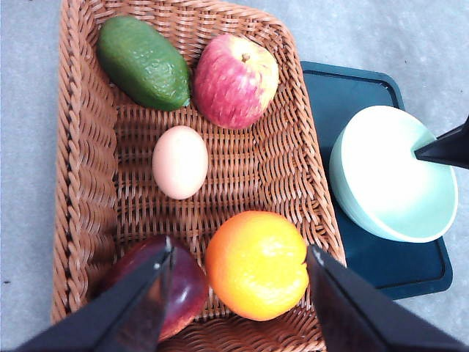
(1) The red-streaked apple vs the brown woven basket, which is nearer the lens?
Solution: the brown woven basket
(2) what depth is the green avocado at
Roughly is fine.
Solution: 0.25 metres
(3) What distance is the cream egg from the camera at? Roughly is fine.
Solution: 0.25 metres
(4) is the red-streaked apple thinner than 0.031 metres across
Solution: no
